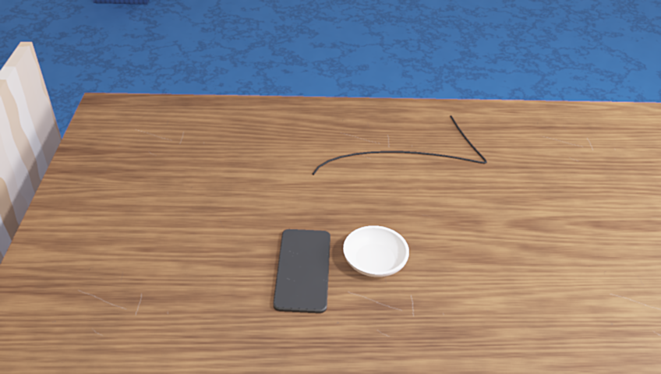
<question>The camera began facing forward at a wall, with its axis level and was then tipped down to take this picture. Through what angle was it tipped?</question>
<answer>approximately 41°</answer>
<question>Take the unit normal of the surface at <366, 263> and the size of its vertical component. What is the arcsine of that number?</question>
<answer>approximately 90°</answer>
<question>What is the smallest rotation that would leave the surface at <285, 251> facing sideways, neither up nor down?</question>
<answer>approximately 90°</answer>
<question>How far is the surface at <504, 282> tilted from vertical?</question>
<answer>approximately 90°</answer>
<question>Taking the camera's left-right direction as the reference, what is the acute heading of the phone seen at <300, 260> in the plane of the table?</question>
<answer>approximately 88°</answer>
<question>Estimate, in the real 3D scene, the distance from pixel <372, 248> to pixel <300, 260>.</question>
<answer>approximately 11 centimeters</answer>
